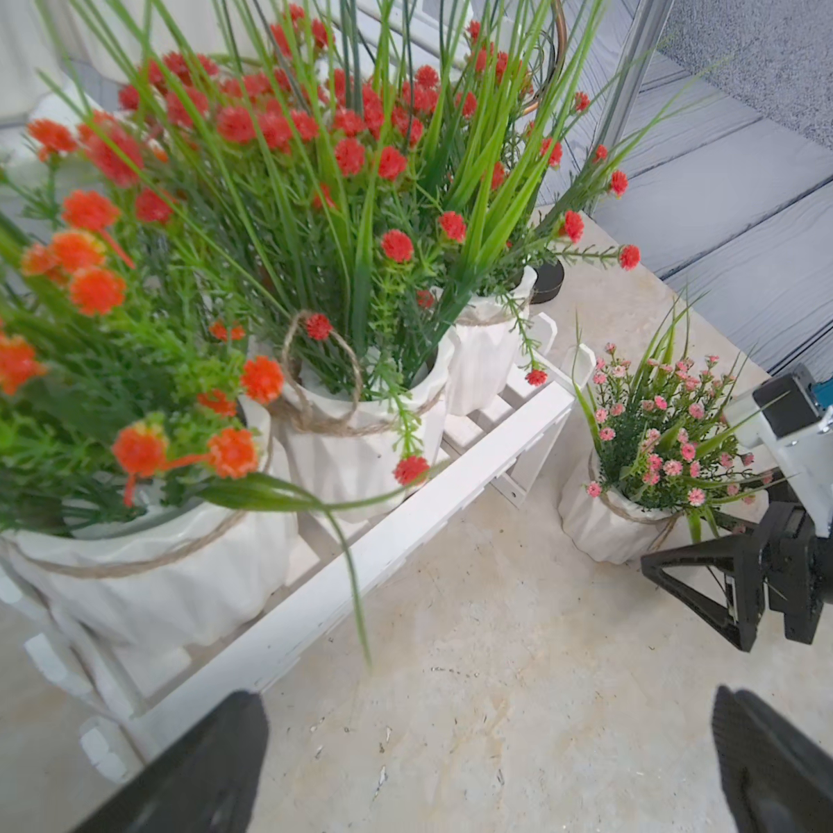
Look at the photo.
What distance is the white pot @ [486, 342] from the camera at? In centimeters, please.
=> 25 cm
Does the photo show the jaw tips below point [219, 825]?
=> No
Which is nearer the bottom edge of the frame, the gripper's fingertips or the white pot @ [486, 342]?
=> The gripper's fingertips
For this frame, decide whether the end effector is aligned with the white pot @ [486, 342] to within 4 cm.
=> Yes
